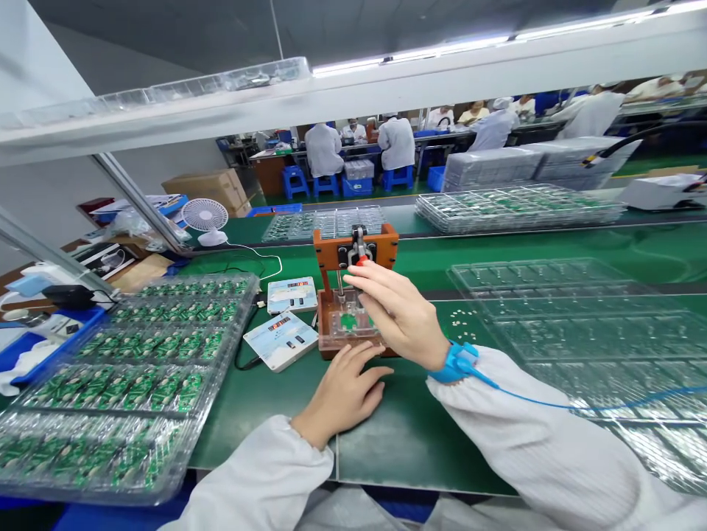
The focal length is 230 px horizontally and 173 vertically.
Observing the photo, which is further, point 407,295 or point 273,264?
point 273,264

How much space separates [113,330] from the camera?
44.3 cm

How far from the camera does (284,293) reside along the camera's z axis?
21.55 inches

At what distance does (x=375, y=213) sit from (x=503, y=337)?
0.77 metres

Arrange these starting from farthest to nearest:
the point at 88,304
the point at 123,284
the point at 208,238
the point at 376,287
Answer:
the point at 208,238 → the point at 123,284 → the point at 88,304 → the point at 376,287

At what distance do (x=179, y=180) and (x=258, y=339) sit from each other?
2.16 m

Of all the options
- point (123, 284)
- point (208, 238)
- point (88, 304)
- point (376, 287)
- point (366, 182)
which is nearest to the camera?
point (376, 287)

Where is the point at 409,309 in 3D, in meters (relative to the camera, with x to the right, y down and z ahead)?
(0.050, 0.055, 0.228)

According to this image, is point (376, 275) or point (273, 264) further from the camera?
point (273, 264)

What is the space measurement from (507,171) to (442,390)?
2.42 metres

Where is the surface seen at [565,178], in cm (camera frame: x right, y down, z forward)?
(159.9, -89.6, 208.0)

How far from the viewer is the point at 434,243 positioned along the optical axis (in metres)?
1.00

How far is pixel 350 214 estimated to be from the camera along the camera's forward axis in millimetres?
1062

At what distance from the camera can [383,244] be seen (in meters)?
0.35

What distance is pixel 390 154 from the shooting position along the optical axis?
10.757ft

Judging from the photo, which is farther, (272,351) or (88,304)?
(88,304)

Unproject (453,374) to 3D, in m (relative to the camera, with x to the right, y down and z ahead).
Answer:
(0.095, 0.141, 0.245)

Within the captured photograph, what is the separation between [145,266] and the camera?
29.35 inches

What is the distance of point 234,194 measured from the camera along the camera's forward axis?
1.99m

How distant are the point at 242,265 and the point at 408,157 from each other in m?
3.37

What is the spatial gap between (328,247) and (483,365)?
251 millimetres

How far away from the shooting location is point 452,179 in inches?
84.23

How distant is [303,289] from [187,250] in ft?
2.10
